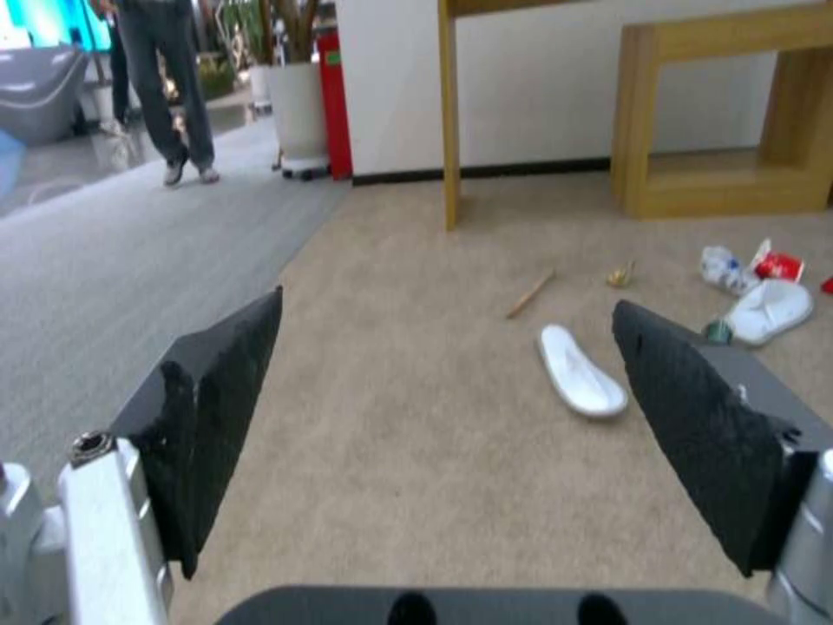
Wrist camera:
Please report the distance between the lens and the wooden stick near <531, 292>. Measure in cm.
111.4
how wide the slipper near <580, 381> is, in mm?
92
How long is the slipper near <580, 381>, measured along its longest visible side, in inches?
8.9
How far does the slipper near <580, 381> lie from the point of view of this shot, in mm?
798
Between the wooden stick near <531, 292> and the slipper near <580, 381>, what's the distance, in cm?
34.5
